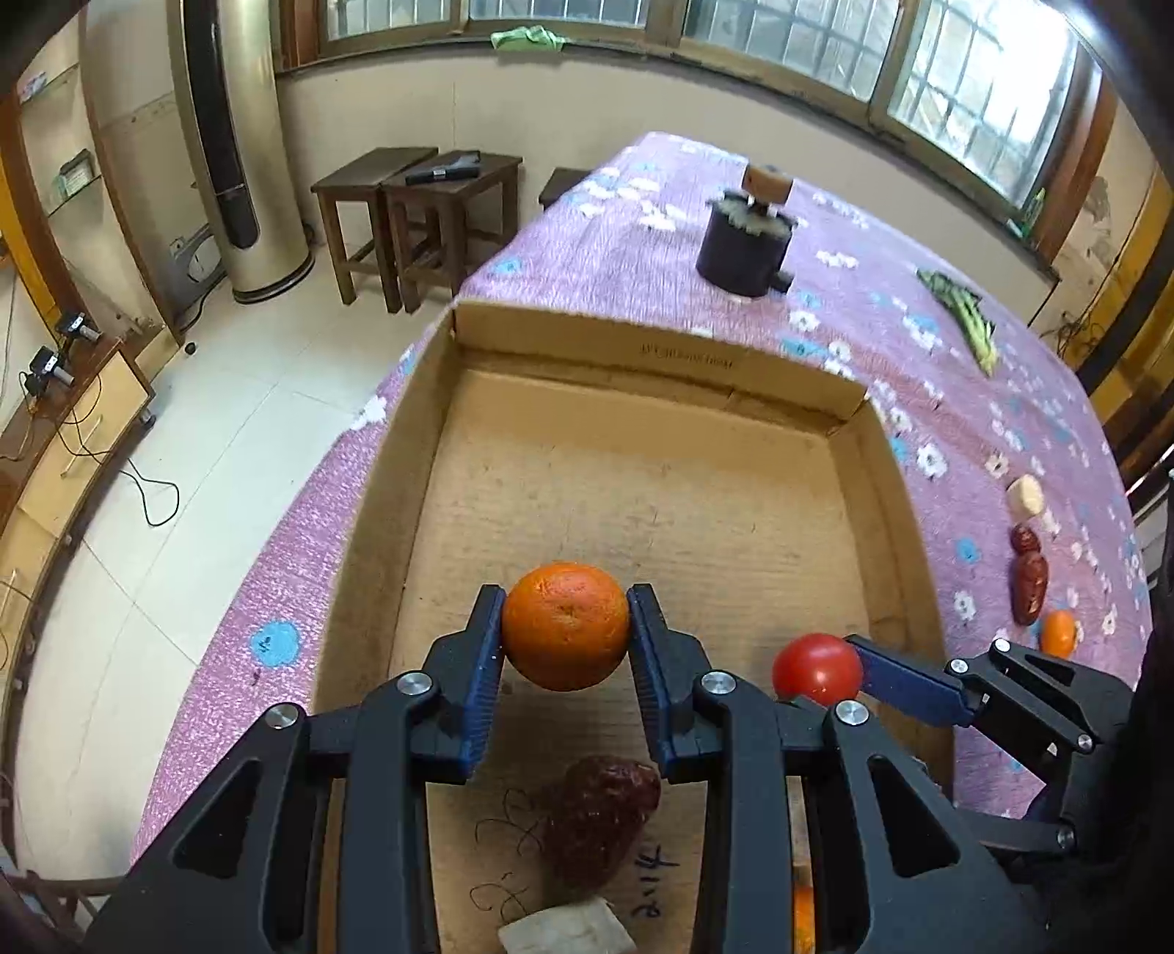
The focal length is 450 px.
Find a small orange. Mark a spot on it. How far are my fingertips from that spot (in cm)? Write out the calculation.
Where the fingertips would meet: at (564, 599), depth: about 13.1 cm
Small orange: at (564, 617), depth: about 10.1 cm
Ahead = object depth - fingertip depth = 10.1 - 13.1 = -3.0 cm
Right of the fingertips: about 0.0 cm
Down from the fingertips: about -0.3 cm
Total distance = sqrt(ahead^2 + right^2 + down^2) = sqrt((-3.0)^2 + 0.0^2 + (-0.3)^2) = 3.0 cm
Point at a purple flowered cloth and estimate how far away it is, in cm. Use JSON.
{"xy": [617, 246], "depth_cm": 28.4}
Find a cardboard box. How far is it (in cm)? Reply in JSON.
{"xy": [731, 478], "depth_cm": 18.7}
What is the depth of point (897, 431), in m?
0.23
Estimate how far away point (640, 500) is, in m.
0.17
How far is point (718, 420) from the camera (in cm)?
20.4
